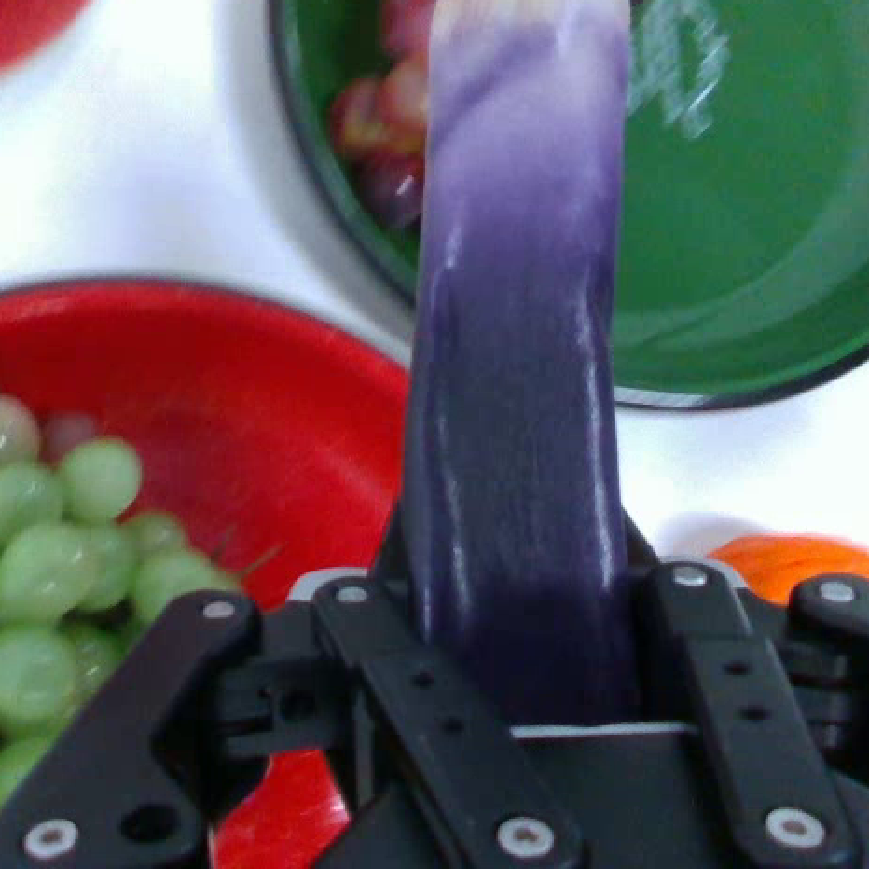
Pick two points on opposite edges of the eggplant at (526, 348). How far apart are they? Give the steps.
Real size ≈ 2.7 cm
Endpoints: (415, 349), (609, 348)
Apparent size = √((609 - 415)² + (349 - 348)²) = 194 px
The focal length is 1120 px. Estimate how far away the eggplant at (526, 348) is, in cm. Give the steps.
Depth = focal length × real size / apparent size = 1120 × 2.7 / 194 = 15.6 cm
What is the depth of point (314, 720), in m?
0.145
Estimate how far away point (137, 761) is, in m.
0.112
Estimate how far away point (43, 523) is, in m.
0.258
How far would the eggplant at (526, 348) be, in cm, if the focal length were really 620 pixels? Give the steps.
Depth = focal length × real size / apparent size = 620 × 2.7 / 194 = 8.6 cm
